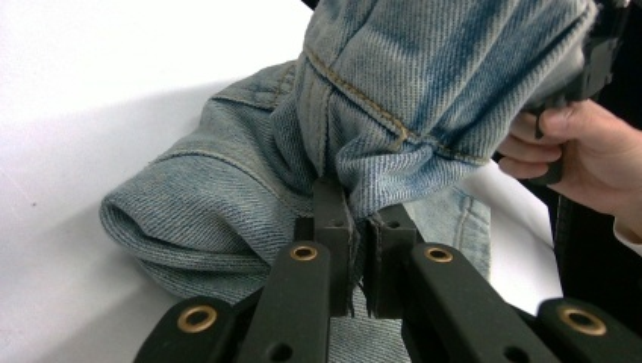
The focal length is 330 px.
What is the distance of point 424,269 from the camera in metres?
0.067

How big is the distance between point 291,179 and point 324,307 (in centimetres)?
6.6

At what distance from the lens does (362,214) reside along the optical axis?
0.088 meters

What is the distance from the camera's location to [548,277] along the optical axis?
27.8 centimetres

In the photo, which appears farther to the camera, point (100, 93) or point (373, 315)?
point (100, 93)

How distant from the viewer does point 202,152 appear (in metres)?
0.096

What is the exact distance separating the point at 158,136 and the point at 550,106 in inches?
9.06

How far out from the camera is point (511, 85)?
0.085 meters

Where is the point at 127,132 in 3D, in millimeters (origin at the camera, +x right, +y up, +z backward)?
(-86, 22, -145)

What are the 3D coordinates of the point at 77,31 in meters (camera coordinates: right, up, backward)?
(-0.127, 0.079, -0.171)

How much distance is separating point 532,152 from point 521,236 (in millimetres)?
100

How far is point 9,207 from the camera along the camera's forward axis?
102mm

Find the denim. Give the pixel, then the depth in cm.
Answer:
(423, 74), 8.2 cm

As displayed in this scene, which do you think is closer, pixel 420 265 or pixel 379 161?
pixel 420 265

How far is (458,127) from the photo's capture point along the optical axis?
3.60 inches

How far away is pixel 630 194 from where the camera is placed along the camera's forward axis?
0.760ft

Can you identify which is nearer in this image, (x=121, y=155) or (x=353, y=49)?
(x=353, y=49)

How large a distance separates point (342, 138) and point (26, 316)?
0.100m
